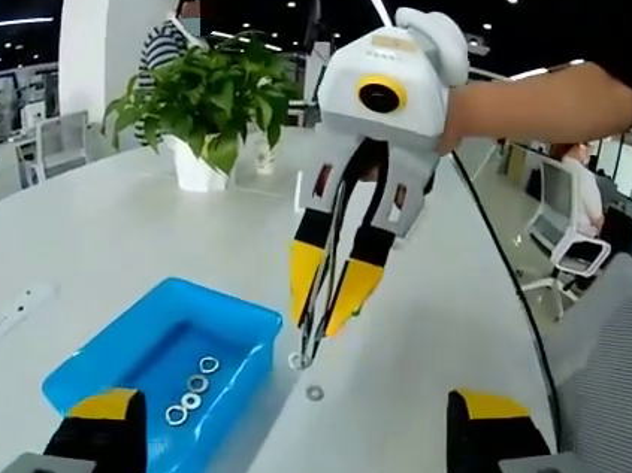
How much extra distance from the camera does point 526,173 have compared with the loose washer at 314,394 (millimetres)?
4032 mm.
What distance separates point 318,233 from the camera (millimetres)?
186 mm.
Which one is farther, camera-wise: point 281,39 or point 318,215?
Point 281,39.
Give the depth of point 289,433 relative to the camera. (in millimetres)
202 mm.
